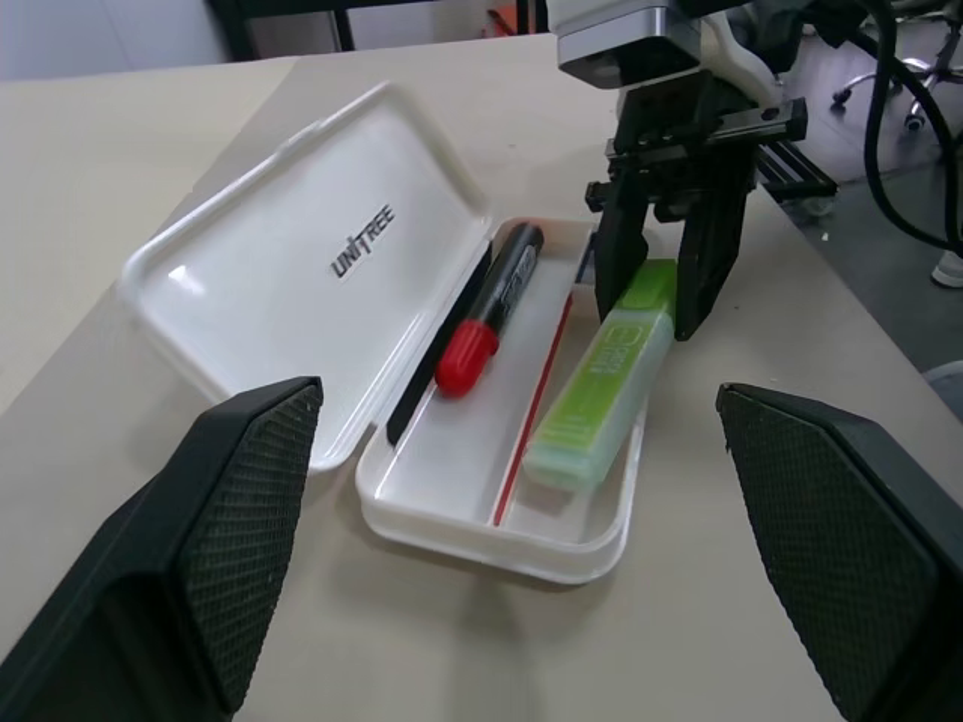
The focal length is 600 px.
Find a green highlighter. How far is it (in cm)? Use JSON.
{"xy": [574, 447], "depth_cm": 17.7}
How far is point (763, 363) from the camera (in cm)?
23.6
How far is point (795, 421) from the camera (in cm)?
7.9
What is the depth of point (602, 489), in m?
0.190
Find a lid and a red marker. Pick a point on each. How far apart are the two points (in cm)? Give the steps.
Lid: at (325, 263), depth ≈ 22.2 cm
Red marker: at (473, 345), depth ≈ 23.4 cm
Gap in the image plane ≈ 6.3 cm
Depth gap = 23.4 − 22.2 = 1.2 cm
Straight-line distance = √(gap in the image plane² + depth gap²) = √(6.3² + 1.2²) = 6.4 cm
